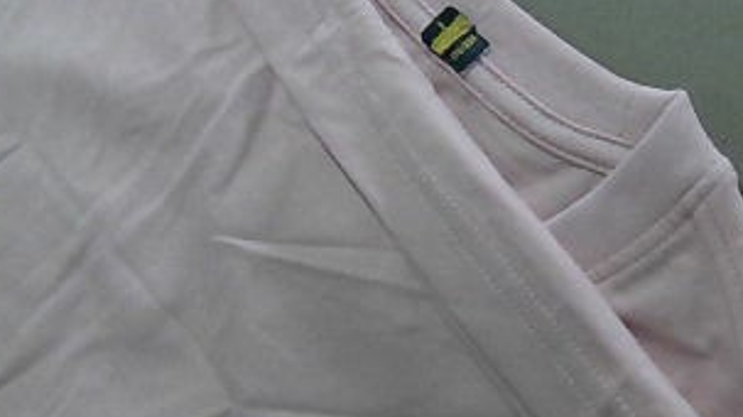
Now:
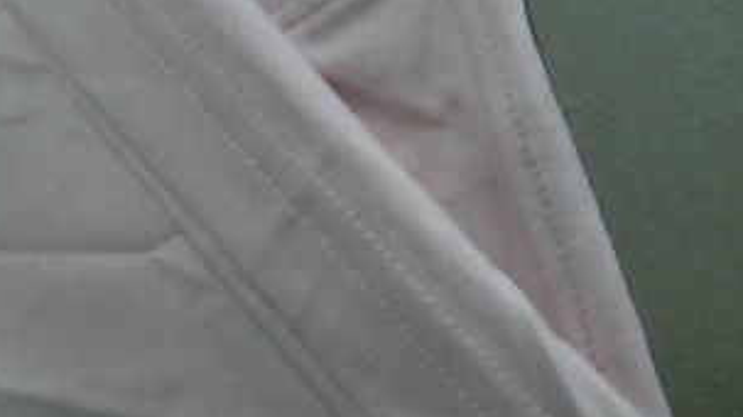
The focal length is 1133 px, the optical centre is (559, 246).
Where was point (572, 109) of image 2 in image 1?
out of view
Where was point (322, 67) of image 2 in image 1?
[623, 313]
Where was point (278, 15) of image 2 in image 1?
[592, 273]
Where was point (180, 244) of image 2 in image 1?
out of view
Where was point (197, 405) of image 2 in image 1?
out of view
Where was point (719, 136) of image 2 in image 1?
out of view
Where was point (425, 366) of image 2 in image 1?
out of view
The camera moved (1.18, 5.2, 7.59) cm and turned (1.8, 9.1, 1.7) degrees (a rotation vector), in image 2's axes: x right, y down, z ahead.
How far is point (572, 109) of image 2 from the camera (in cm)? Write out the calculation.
In image 1: out of view, so can't triangulate
Depth ~ 16.9 cm
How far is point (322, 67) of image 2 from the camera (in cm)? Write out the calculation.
In image 1: (623, 313)
Lens distortion: small
Corrected for the turn = (623, 313) rotated by (-1.8, -9.1, -1.7) degrees = (445, 350)
Disparity in y = 350 - 67 = 283 px
Pixels from centre = 350 - 246 = 104 px
Depth = (focal length * move down - pixels from centre * move ahead) / disparity = (1133 * 5.2 - 104 * 7.59) / 283 = (5891.6 - 789.36) / 283 = 5102.24 / 283 = 18.0 cm
